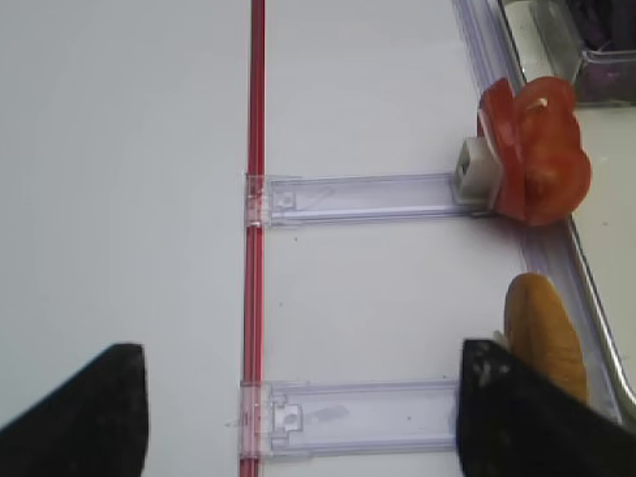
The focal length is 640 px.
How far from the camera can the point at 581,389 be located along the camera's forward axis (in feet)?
0.82

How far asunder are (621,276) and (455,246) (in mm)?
94

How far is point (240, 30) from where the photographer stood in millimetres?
505

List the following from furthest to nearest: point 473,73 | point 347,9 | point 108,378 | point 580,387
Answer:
point 347,9, point 473,73, point 580,387, point 108,378

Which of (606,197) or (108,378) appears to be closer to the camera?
(108,378)

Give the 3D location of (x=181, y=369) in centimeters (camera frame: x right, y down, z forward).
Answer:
(-7.5, 7.2, 34.9)

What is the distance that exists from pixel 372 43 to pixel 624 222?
22.4cm

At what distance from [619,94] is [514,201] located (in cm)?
14.2

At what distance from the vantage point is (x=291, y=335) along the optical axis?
360 mm

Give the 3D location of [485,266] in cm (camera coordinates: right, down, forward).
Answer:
(9.9, 1.7, 38.3)

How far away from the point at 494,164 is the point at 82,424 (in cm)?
31.8

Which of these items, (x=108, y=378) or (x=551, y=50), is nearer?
(x=108, y=378)

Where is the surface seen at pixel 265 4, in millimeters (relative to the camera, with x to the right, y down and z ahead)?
(-43, -191, 523)

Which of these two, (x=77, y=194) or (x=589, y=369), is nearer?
(x=589, y=369)

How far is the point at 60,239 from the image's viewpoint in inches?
15.67

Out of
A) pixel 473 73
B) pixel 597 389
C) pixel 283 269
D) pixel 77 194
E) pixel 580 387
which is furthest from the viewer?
pixel 473 73

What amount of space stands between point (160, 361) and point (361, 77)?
0.25 metres

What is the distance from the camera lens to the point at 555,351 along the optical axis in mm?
255

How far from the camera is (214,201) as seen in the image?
412mm

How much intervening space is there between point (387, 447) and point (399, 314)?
7.5cm

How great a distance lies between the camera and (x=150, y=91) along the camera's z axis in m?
0.47

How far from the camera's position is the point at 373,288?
375 millimetres

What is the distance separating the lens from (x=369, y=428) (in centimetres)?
33.0
